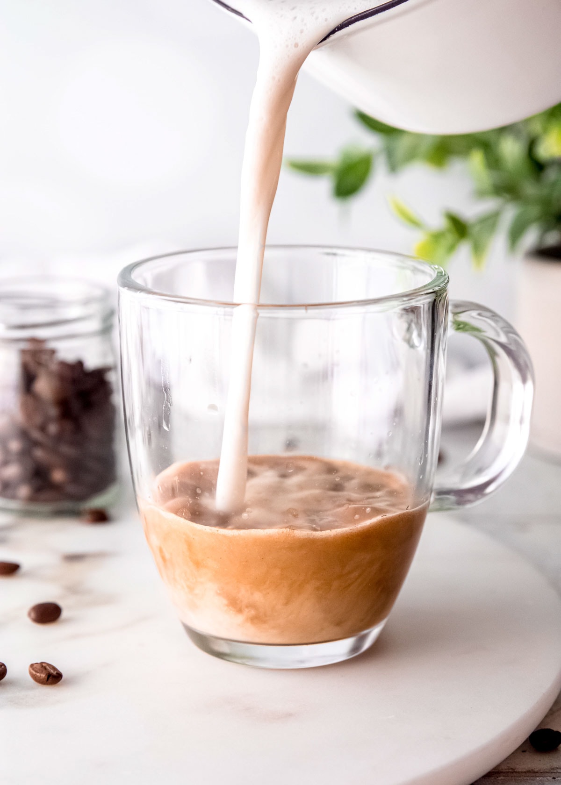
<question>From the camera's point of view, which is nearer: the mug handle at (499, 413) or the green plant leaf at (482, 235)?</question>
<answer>That would be the mug handle.</answer>
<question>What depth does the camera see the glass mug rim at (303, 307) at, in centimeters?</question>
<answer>It's 32.8 cm away.</answer>
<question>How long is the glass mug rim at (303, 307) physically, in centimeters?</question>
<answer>It's 8.3 cm long.</answer>
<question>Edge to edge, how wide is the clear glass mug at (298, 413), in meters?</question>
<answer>roughly 0.097 m</answer>
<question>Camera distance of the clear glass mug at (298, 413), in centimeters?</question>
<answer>Around 35.5 cm.</answer>
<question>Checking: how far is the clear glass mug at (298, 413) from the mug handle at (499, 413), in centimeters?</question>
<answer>Roughly 5.9 cm.</answer>
